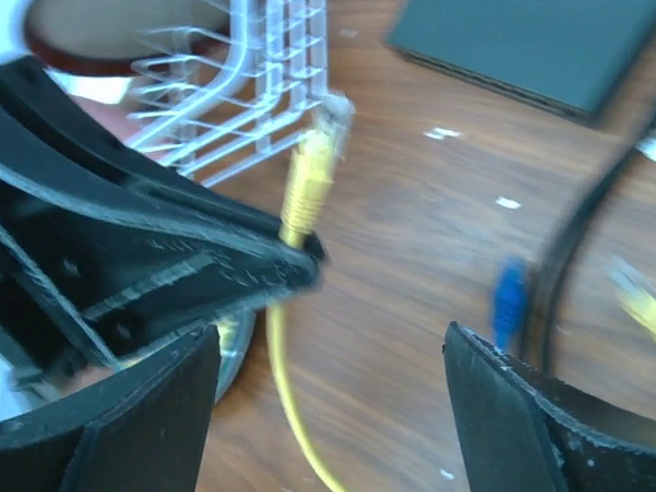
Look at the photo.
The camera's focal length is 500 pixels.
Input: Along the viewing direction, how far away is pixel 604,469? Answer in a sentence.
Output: The distance between the camera and pixel 604,469 comes out to 2.4 in.
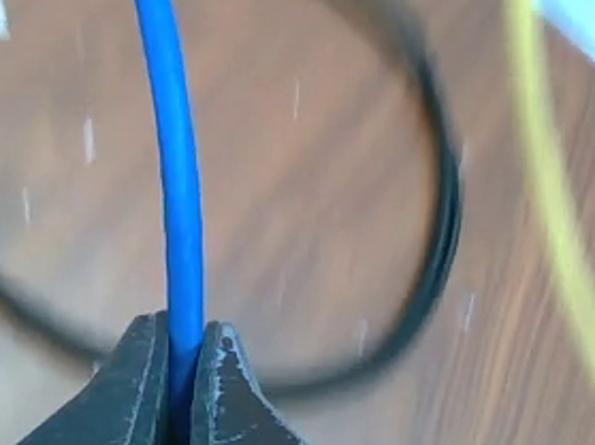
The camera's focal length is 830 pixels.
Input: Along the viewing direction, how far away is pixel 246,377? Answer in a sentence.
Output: The distance between the camera and pixel 246,377 comes out to 4.5 in.
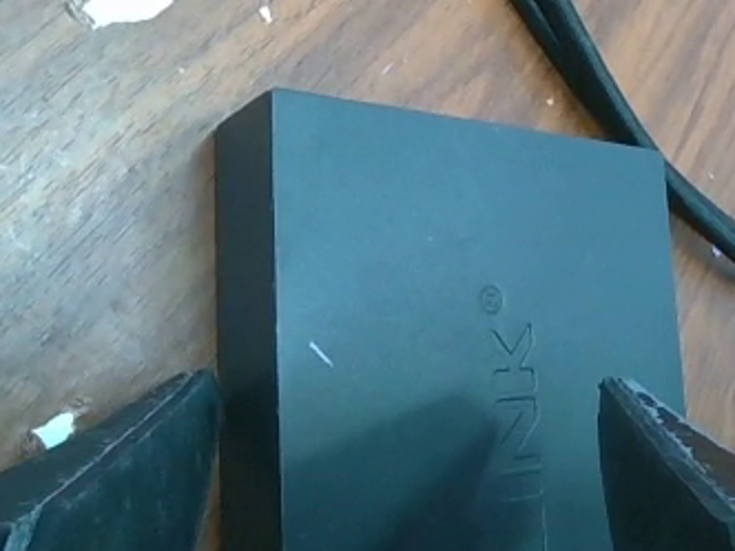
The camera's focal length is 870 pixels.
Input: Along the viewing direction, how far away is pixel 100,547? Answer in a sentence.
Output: The distance between the camera and pixel 100,547 comes out to 4.0 in.
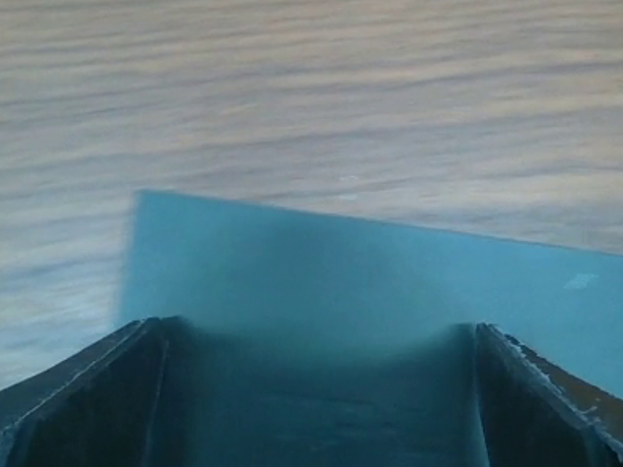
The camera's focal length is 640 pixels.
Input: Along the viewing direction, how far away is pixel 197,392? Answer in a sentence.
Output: The distance between the camera and pixel 197,392 comes out to 6.0 in.
